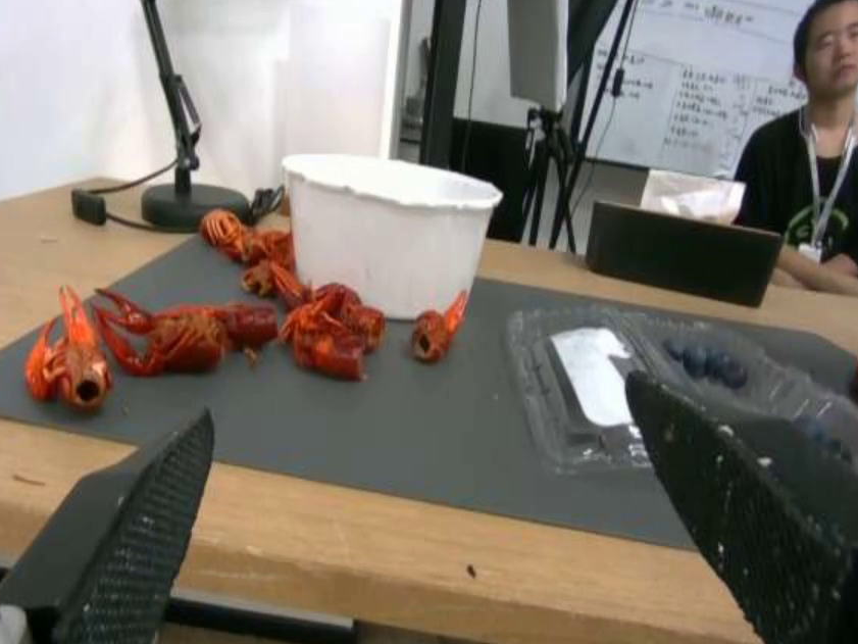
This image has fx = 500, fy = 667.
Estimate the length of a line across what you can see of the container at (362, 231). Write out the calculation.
True size ≈ 18.2 cm
Edge pixels: (291, 216), (479, 257)
Apparent size = sqrt((479 - 291)^2 + (257 - 216)^2) = 192 px
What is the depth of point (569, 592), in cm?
22.1
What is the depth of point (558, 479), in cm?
29.2
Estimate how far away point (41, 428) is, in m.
0.28
